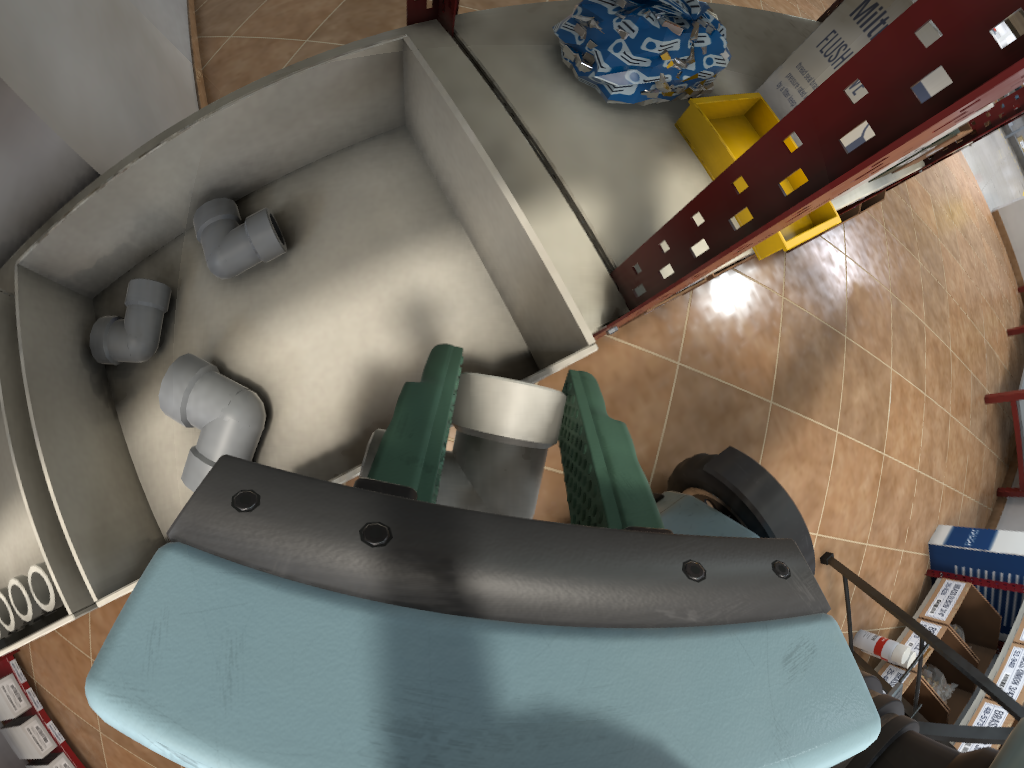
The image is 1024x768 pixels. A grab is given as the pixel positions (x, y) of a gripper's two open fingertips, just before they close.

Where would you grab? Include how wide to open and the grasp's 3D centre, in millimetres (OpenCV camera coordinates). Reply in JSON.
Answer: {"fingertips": [[202, 272], [300, 232]], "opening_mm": 82, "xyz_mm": [-190, -96, 263]}

